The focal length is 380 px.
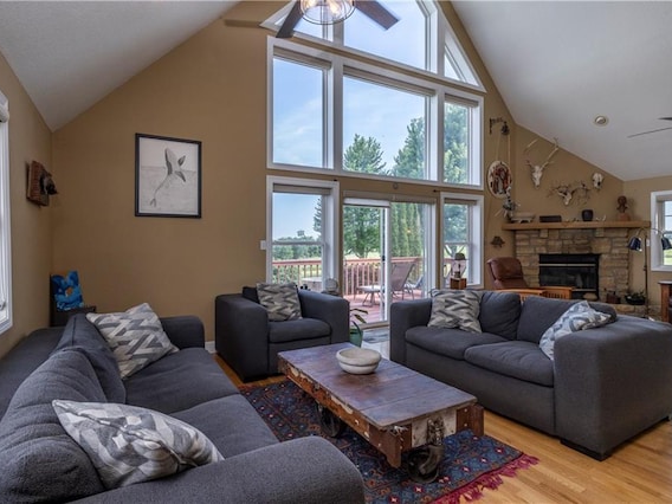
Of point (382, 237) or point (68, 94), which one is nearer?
point (68, 94)

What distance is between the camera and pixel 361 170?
209 inches

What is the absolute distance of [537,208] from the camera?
23.0ft

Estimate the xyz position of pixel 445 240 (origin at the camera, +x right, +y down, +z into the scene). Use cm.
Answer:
(175, -18, 619)

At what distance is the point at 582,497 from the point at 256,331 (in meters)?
2.37

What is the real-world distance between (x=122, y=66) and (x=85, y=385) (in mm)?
3055

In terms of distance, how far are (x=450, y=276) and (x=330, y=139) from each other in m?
2.89

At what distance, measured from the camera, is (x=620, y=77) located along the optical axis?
17.6ft

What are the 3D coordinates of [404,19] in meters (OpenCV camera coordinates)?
(1.01, -3.48, 5.75)

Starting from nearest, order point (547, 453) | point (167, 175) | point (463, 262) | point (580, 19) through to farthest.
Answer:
1. point (547, 453)
2. point (167, 175)
3. point (580, 19)
4. point (463, 262)

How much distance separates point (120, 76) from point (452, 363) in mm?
3836

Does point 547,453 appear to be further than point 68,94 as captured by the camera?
No

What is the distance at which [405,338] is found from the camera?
344 cm

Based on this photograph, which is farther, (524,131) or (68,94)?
(524,131)

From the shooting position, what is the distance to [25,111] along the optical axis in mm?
2427

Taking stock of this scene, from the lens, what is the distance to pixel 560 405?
2295mm

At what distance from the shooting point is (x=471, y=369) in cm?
282

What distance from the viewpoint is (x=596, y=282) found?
667 centimetres

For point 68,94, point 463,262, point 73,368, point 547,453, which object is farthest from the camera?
point 463,262

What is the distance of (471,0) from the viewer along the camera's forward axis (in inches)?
228

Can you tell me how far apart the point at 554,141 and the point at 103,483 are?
26.0ft

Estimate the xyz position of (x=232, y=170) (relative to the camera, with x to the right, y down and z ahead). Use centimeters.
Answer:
(-118, -92, 428)

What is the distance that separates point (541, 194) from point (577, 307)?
499 centimetres
